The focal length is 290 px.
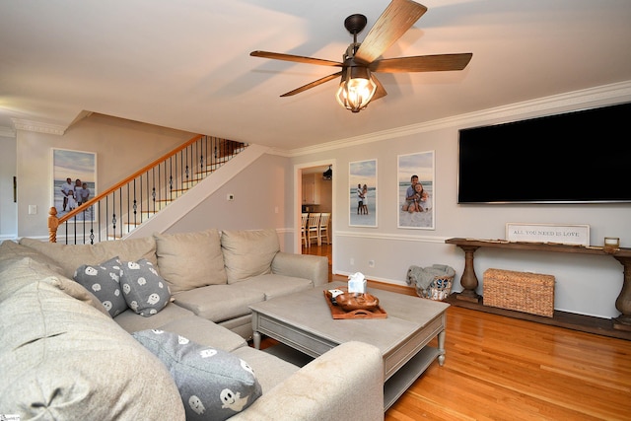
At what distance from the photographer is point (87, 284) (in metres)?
1.77

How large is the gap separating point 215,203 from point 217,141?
193 centimetres

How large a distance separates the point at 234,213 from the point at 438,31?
4.22 metres

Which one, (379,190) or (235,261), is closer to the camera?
(235,261)

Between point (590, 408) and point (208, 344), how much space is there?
2265 millimetres

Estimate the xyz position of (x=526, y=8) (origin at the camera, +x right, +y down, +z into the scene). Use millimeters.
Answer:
(1284, -1227, 1781)

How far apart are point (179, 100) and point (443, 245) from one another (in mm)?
3764

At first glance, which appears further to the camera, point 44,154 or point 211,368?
point 44,154

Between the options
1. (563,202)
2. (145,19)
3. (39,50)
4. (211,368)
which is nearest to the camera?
(211,368)

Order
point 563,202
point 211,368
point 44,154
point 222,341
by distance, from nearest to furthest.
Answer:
point 211,368, point 222,341, point 563,202, point 44,154

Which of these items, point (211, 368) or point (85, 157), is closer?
point (211, 368)

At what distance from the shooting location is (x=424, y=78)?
8.91 feet

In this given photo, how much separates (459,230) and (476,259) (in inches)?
16.6

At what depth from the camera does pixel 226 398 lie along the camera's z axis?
754 mm

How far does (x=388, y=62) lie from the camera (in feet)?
5.99

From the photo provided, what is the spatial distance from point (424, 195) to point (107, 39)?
3.82 meters

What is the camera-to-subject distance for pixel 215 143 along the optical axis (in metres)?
6.27

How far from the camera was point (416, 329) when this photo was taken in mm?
1729

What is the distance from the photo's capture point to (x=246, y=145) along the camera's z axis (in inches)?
215

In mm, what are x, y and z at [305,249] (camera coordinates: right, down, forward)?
(-283, 1076, 8008)

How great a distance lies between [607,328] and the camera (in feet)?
8.99

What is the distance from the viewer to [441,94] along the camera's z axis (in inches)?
122

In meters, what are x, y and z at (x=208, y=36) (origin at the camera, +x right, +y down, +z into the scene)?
(-0.76, -1.23, 2.08)
